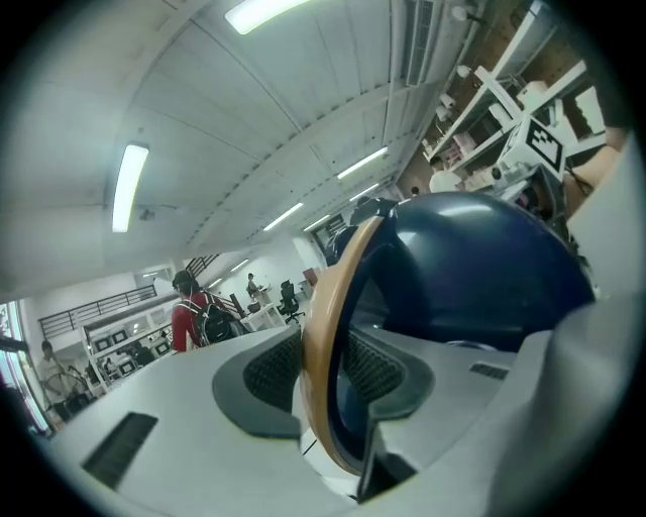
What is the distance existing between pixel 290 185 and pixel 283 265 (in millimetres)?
2586

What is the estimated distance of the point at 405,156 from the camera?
392.3cm

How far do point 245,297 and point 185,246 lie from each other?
9.278ft

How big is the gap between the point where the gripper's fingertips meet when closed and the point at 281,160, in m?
2.427

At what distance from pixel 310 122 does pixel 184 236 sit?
123.41 inches

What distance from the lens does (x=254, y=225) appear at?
406.6cm

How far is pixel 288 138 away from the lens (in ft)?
6.054

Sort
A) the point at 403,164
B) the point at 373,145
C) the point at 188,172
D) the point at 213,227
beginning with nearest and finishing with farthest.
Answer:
the point at 188,172 < the point at 213,227 < the point at 373,145 < the point at 403,164

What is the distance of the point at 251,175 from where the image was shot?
2114mm

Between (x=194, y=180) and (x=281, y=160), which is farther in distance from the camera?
(x=281, y=160)

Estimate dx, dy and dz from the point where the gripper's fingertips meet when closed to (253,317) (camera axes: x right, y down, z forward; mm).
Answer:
(-1472, 1335, 2889)

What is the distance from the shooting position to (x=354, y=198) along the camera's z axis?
4.966 m

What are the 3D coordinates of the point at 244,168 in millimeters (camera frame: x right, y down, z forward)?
(-1131, -1265, 1937)

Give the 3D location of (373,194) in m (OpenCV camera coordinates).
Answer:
(1.931, -2.184, 5.225)

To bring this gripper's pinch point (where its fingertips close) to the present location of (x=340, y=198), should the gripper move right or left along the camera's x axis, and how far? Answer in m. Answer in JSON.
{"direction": "right", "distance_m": 0.645}

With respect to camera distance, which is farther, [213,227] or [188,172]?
[213,227]

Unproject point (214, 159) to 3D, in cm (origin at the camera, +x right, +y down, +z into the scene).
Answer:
(-131.8, -116.9, 146.8)

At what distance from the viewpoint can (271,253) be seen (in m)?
4.776

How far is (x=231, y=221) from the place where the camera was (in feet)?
10.335

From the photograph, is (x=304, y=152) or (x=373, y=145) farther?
(x=373, y=145)

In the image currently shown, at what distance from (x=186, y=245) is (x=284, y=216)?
239.9 cm

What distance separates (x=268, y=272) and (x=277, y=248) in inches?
32.64

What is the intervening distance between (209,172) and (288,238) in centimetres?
318.8

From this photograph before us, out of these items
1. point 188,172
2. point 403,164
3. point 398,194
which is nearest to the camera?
point 188,172

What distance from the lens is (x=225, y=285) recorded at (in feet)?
16.221

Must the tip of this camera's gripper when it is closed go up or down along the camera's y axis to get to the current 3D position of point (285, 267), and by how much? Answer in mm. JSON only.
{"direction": "down", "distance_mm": 382}

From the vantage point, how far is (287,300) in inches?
140.13
